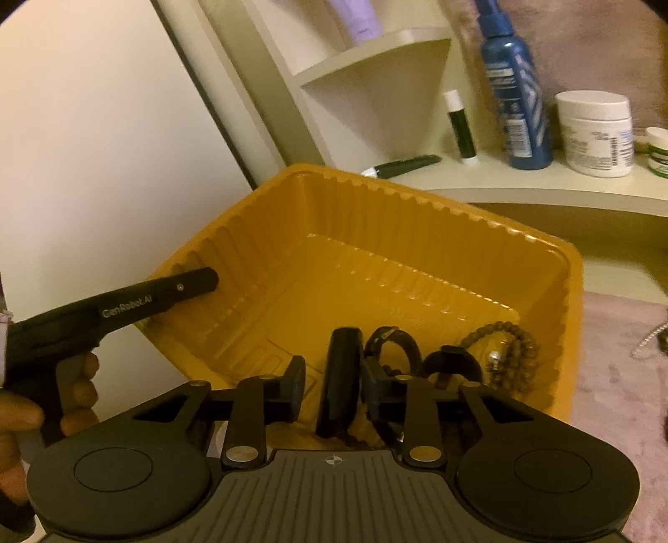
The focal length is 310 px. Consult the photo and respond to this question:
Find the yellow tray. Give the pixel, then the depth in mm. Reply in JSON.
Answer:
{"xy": [574, 301], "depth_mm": 155}

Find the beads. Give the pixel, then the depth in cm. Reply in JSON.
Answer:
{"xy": [516, 353], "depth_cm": 18.5}

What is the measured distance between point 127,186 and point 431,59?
1.264 ft

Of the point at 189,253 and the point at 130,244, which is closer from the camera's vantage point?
the point at 189,253

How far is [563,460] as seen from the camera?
0.04 meters

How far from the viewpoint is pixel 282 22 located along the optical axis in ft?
0.69

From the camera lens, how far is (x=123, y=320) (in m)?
0.14

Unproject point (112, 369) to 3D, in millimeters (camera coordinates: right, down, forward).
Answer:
(-306, 113, 346)

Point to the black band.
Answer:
[373,342]

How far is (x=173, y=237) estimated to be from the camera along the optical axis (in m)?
0.39

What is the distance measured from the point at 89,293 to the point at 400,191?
15.09 inches

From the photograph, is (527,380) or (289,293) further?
(289,293)

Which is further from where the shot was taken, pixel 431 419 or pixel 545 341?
pixel 545 341

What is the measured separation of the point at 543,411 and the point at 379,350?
0.11m

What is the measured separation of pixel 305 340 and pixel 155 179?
1.011ft

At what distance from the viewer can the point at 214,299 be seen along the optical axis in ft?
0.79

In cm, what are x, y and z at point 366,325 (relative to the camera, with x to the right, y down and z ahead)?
(2.7, 2.8, 23.9)

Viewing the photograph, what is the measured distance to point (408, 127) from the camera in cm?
30.4

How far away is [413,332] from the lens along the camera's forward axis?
0.23m

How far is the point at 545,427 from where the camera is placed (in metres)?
0.06
